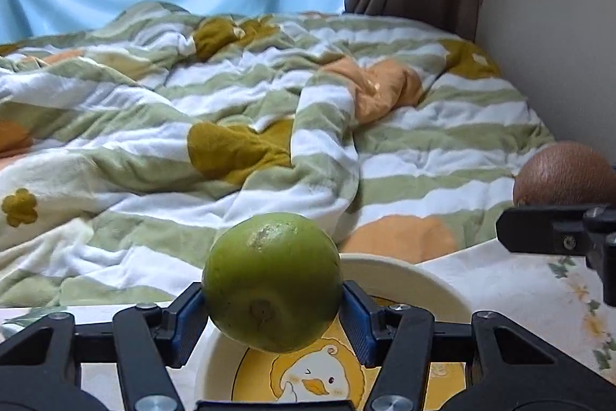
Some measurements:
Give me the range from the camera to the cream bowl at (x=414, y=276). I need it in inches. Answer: approximately 10.4 inches
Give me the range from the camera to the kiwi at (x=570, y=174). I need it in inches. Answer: approximately 4.7 inches
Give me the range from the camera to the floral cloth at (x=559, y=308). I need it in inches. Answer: approximately 10.6 inches
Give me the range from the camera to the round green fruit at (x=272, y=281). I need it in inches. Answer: approximately 4.5 inches
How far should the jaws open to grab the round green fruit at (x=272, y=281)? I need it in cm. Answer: approximately 4.5 centimeters
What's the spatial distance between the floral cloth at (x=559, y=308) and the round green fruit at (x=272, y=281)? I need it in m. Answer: approximately 0.298 meters
